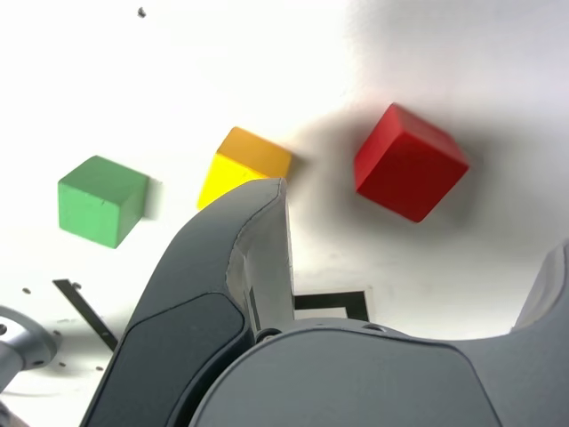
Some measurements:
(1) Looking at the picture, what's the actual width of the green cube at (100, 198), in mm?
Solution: 60 mm.
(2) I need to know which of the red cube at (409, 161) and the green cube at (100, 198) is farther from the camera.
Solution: The green cube.
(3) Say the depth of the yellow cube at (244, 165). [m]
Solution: 0.18 m.
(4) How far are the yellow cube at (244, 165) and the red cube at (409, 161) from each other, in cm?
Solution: 8 cm.
